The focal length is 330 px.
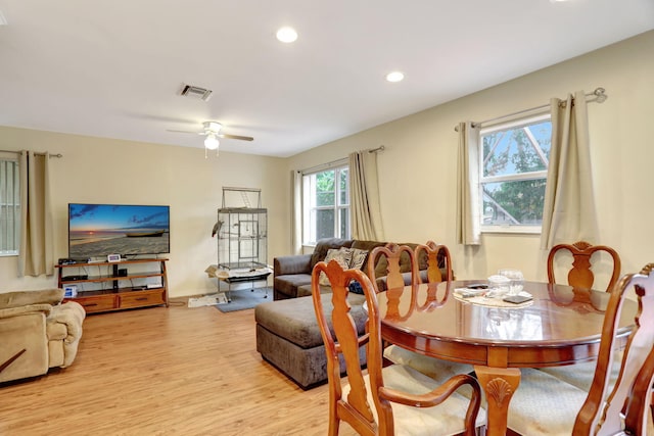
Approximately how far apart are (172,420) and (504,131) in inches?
138

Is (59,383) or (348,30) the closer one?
(348,30)

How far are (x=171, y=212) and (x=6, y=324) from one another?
3.08 metres

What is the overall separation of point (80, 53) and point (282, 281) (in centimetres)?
308

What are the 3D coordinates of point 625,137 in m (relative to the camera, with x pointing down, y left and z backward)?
(-0.56, -2.09, -2.34)

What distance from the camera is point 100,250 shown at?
4.70 metres

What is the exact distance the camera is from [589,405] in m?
1.05

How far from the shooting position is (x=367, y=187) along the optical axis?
14.6ft

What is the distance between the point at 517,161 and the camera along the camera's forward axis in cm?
304

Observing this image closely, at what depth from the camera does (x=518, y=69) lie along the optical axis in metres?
2.78

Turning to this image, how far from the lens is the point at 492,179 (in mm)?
3211

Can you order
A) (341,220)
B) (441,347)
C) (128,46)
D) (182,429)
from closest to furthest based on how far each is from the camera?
(441,347), (182,429), (128,46), (341,220)

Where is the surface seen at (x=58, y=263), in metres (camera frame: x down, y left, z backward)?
(0.60, 3.52, -4.38)

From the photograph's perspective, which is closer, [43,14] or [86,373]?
[43,14]

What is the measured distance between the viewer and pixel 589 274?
7.44 ft

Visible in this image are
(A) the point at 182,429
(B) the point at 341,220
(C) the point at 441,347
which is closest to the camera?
(C) the point at 441,347

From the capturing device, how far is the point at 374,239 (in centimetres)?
437

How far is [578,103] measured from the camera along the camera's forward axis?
246 centimetres

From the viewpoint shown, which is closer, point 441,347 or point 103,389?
point 441,347

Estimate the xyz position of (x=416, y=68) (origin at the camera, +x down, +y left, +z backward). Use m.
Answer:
(-1.23, -0.74, -2.75)

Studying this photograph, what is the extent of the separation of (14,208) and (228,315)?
10.1 feet

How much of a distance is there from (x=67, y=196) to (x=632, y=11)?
616cm

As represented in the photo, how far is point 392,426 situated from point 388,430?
20 mm
